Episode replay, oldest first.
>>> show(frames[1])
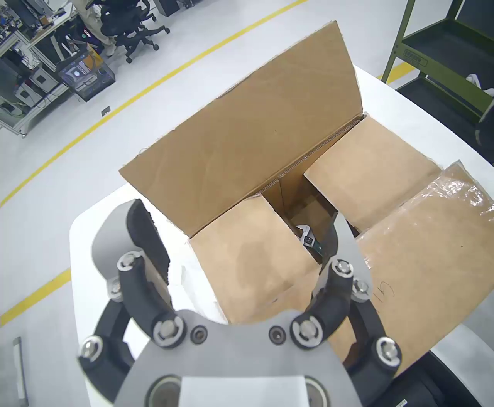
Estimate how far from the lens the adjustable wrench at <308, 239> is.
13.2 in.
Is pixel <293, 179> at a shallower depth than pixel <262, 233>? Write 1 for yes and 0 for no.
0
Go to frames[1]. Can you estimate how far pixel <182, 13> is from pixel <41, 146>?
101.6 in.
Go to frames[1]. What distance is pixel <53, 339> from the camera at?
42.9 in.
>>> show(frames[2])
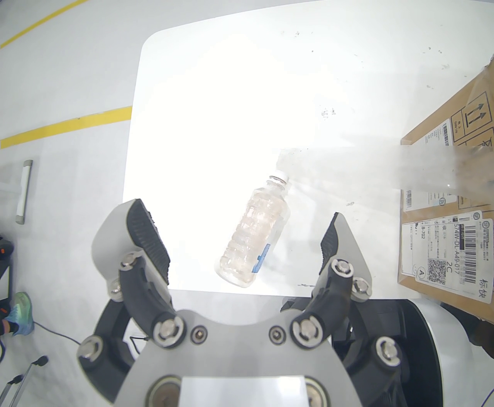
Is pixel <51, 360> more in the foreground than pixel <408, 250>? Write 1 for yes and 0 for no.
0
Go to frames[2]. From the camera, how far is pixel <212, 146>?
14.1 in.
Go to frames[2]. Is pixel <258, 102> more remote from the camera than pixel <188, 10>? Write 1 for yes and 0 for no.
0
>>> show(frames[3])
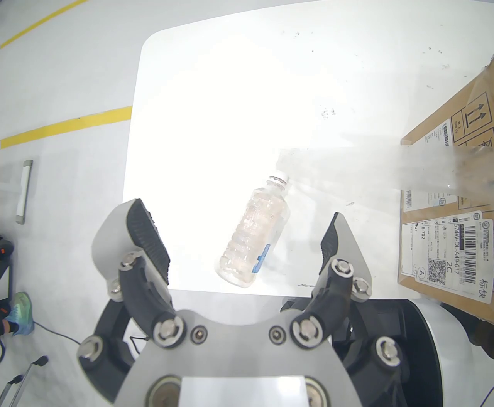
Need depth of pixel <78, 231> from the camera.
43.2 in.
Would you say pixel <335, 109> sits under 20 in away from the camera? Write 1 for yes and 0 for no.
1
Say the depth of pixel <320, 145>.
12.6 in.
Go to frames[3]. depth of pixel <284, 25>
14.4 in.
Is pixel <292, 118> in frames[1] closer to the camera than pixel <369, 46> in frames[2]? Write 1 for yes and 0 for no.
1
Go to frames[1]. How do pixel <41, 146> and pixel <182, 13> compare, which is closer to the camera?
Pixel <41, 146>.
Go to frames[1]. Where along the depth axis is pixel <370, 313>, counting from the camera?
2.9 in.
